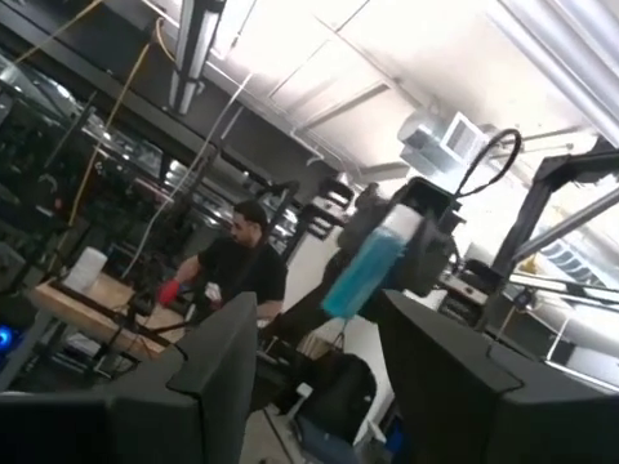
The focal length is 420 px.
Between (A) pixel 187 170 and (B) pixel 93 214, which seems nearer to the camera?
(B) pixel 93 214

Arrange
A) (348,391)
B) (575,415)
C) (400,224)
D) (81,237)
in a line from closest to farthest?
(575,415), (400,224), (348,391), (81,237)

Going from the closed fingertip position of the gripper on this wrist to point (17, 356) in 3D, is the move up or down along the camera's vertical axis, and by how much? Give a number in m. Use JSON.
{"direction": "down", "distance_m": 0.492}

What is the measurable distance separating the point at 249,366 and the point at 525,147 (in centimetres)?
329.0

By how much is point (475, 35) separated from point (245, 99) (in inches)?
113.51

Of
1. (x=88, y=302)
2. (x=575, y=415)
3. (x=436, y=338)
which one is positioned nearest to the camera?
(x=575, y=415)

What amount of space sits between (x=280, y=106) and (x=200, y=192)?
4.209 feet

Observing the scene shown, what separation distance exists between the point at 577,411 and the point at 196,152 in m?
4.767

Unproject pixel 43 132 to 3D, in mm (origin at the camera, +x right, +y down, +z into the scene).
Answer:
(-2661, -998, 3996)

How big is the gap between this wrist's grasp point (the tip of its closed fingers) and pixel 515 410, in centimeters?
5.9

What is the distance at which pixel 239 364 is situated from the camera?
3.05 inches

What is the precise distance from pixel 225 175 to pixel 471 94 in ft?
9.182

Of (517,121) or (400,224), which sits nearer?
(400,224)

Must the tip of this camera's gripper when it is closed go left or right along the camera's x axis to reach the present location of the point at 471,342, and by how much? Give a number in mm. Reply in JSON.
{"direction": "right", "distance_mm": 25}

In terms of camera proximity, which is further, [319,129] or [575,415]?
[319,129]

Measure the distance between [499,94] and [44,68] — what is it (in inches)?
163.39

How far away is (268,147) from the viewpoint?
4.951 meters

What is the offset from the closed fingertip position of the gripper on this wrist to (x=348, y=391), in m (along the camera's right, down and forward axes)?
(0.280, 1.160, 2.992)

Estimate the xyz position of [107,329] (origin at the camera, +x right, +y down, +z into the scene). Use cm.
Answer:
(-84.6, 40.7, 168.8)

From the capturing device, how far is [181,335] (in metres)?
2.054

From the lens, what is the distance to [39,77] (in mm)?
4005

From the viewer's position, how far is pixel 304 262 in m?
4.946

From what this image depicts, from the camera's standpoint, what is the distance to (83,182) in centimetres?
408.0

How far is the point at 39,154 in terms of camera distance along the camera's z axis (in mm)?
3964

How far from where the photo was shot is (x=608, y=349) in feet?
15.856

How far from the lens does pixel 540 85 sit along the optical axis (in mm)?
2495

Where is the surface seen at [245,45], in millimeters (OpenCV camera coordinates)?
(-577, -1659, 3698)
